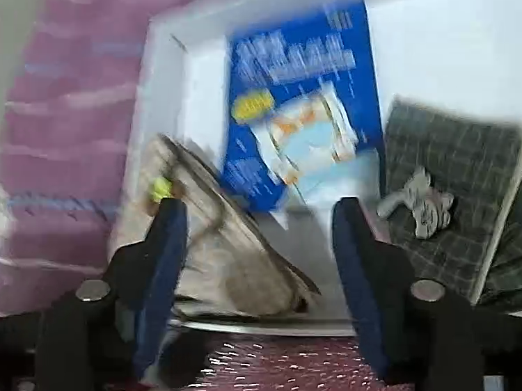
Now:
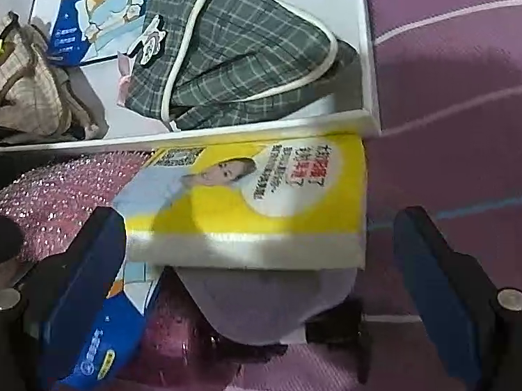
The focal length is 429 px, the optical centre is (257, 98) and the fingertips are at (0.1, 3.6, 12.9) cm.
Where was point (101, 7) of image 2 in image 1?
[294, 137]
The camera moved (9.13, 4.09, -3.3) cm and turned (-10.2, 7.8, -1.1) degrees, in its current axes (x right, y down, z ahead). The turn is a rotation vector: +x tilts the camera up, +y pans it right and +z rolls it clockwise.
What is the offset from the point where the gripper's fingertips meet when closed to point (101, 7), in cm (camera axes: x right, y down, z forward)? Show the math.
Same point in image 1: (294, 137)
Lens distortion: too large to triangulate
Depth ≈ 27.5 cm
Right of the camera ≈ -10.6 cm
Down from the camera ≈ -6.2 cm
Offset = (right, down, depth) − fingertips = (-10.6, -6.2, 27.5) − (0.1, 3.6, 12.9) = (-10.7, -9.8, 14.6) cm
If I closed now, would that point be between the fingertips? no
